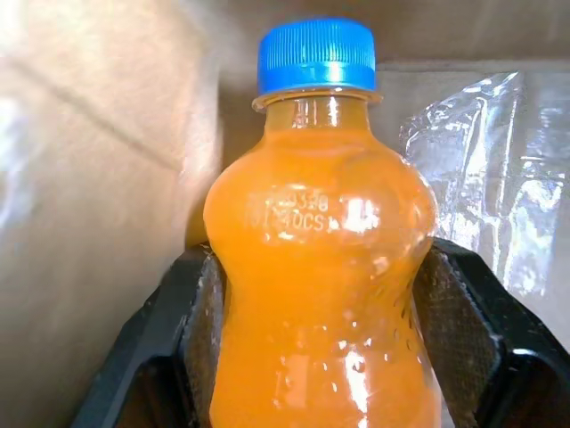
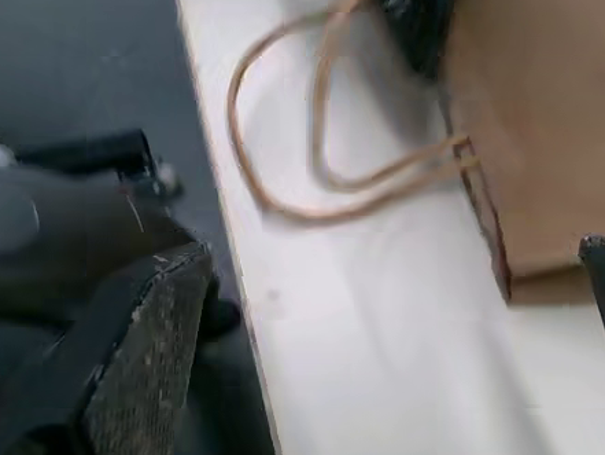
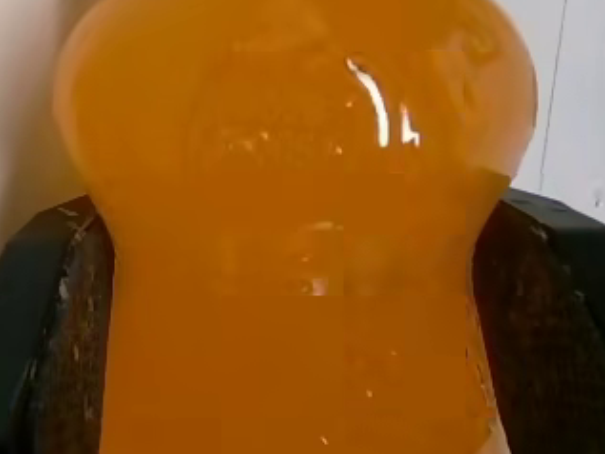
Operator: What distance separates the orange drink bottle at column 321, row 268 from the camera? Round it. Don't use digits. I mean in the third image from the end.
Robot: seven centimetres
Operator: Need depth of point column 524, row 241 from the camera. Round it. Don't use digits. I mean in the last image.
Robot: nine centimetres
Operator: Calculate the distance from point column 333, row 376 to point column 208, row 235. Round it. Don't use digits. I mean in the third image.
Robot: two centimetres
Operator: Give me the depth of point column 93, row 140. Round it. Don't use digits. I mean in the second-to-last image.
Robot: ninety-six centimetres
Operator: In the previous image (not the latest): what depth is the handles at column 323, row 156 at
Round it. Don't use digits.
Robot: twenty-two centimetres
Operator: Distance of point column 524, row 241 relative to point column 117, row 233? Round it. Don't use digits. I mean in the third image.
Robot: five centimetres
